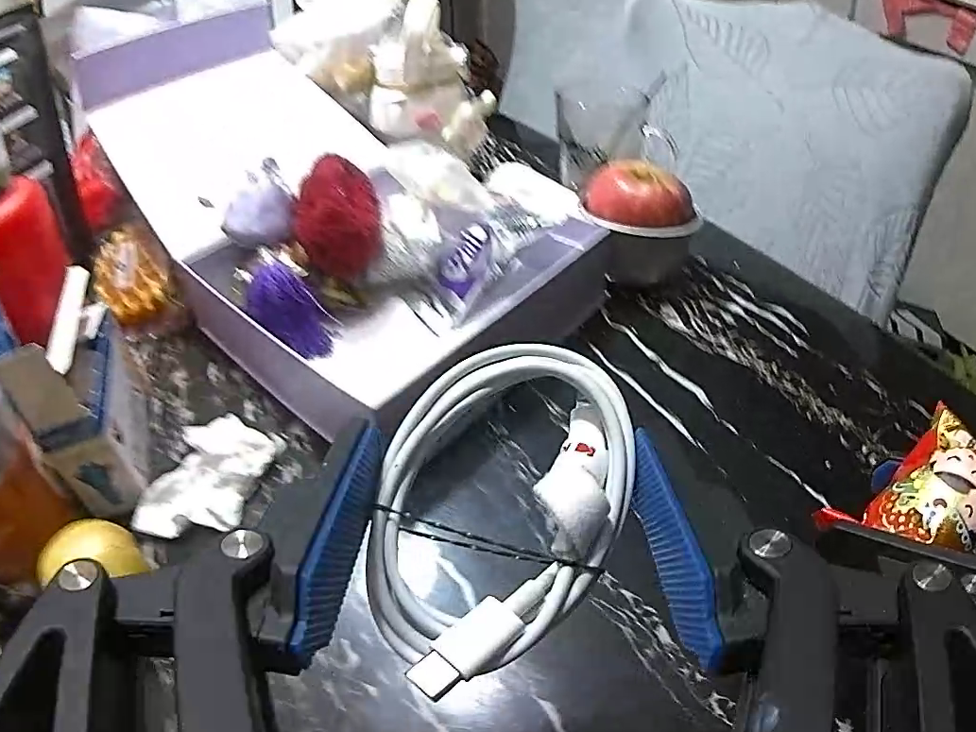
The open purple box located at (397, 303) is at a depth of 42.0 cm.
The crumpled tissue located at (209, 473) appears at a camera distance of 27.0 cm.
From where the picture was taken, the black marble table located at (737, 360) is about 36.5 cm away.
The purple tassel located at (290, 303) appears at a camera distance of 36.9 cm.
The direct distance between the black marble table located at (737, 360) and the red knitted ball located at (336, 212) works out to 28.5 cm.
The open purple box located at (397, 303) and the red apple located at (638, 197) sit about 18.9 cm from each other.
